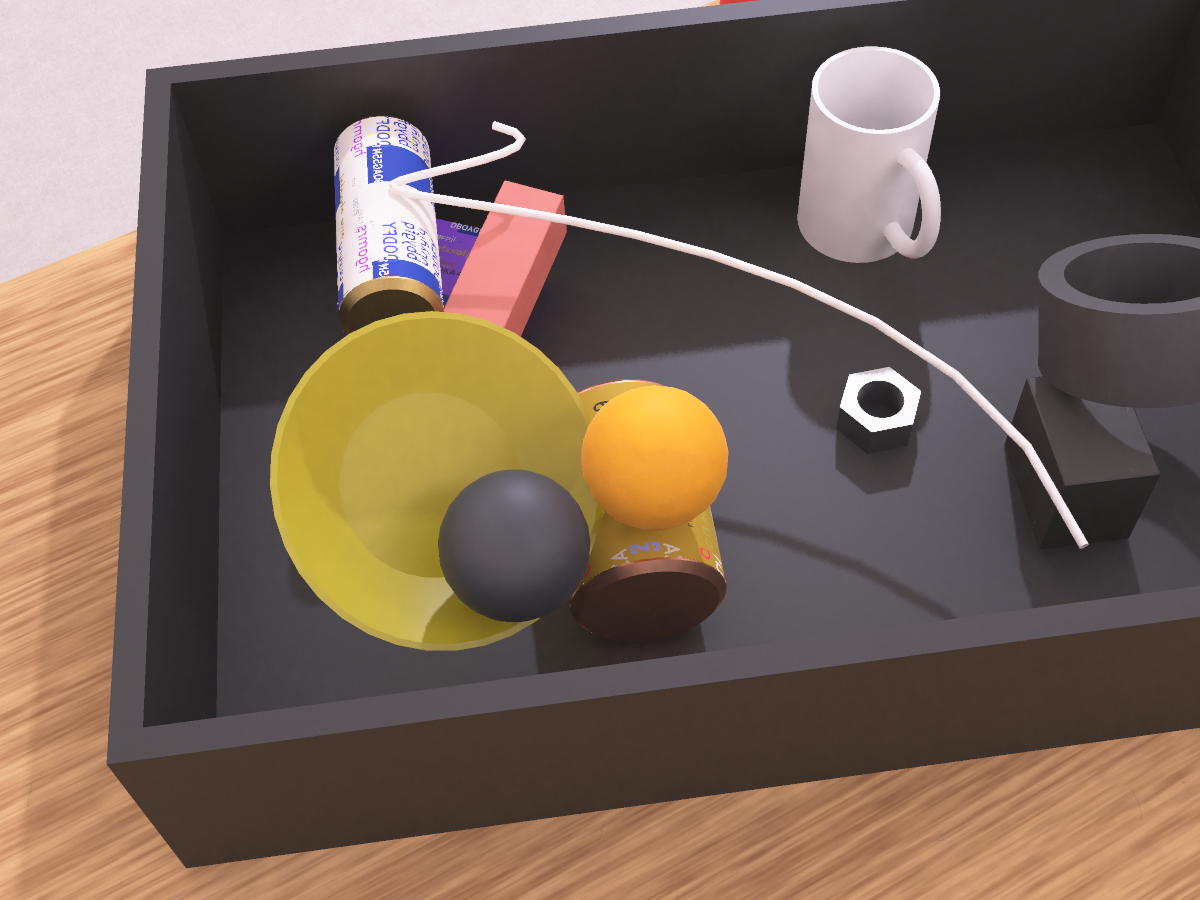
- From the camera's viewpoint, is pixel (985, 449) closer in than the ball at pixel (514, 545)?
- no
- Pixel (801, 650) is how far from the camera?
- roughly 60.2 cm
- From where the camera is, is the nut at pixel (883, 393) the more distant one compared to pixel (698, 566)?
- yes
- What distance is the can at pixel (383, 224) from the camera at?
- roughly 76.7 cm
